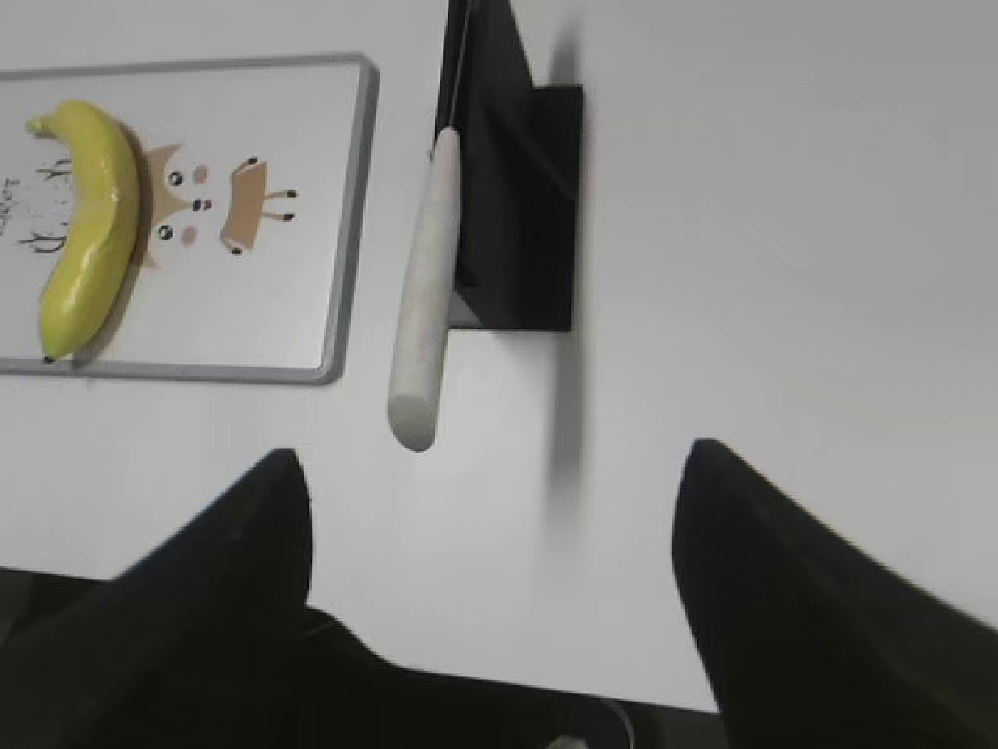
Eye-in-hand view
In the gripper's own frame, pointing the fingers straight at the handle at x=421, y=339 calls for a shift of 0.9 inches left and 1.6 inches down.
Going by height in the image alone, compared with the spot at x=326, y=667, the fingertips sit higher.
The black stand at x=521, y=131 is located 11.4 inches from the end effector's fingertips.
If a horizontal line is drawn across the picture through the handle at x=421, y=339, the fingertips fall below it.
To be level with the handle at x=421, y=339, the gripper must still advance 6.3 inches.
